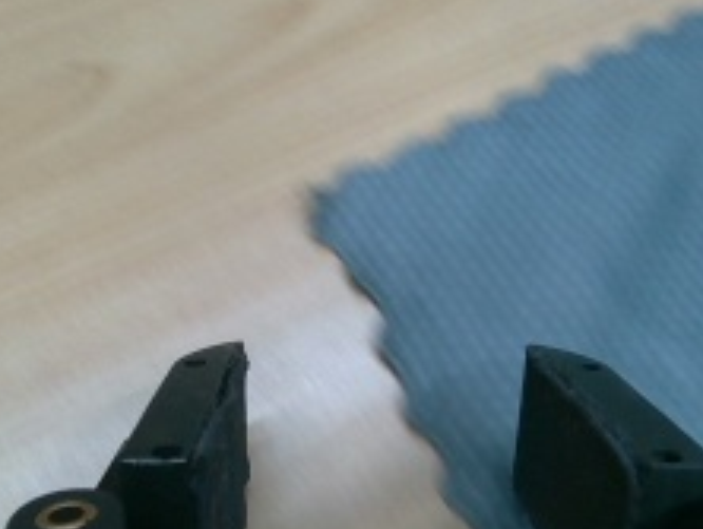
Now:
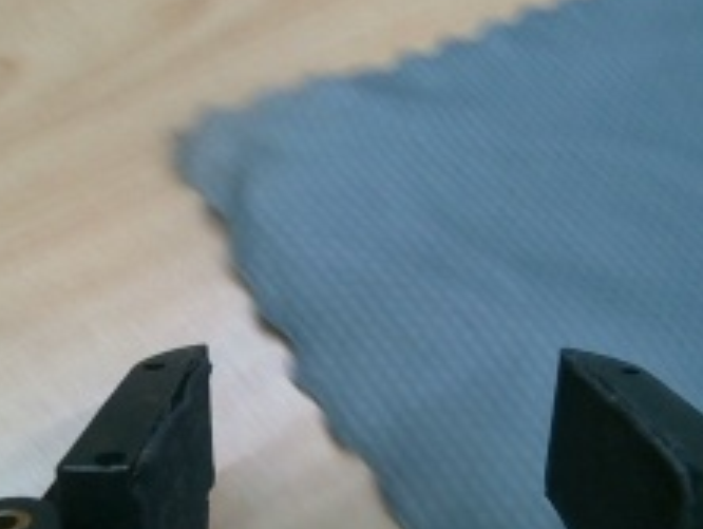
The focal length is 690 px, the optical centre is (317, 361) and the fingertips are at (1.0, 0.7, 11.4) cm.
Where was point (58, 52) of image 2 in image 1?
[153, 59]
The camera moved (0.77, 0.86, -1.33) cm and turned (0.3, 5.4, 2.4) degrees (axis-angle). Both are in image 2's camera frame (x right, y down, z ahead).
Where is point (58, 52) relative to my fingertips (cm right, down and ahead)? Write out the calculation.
In image 1: (153, 59)
Lens distortion: small
Corrected for the turn = (153, 59) rotated by (-0.3, -5.4, -2.4) degrees = (70, 63)
Disparity in x = 70 - 58 = 12 px
Pixels from centre = 70 - 317 = -247 px
Depth = (focal length × move right - pixels from centre × move ahead) / disparity = (690 × 0.77 - (-247) × (-1.33)) / 12 = (531.3 - 328.51) / 12 = 202.79 / 12 = 16.9 cm
Right of the camera = (x - centre x) × depth / focal length = (58 - 317) × 16.9 / 690 = -6.3 cm
Down from the camera = (y - centre y) × depth / focal length = (52 - 361) × 16.9 / 690 = -7.6 cm
From the fingertips = (right, down, depth) - fingertips = (-6.3, -7.6, 16.9) - (1.0, 0.7, 11.4) = (-7.3, -8.3, 5.5) cm
Is that point where the fingertips would close? no
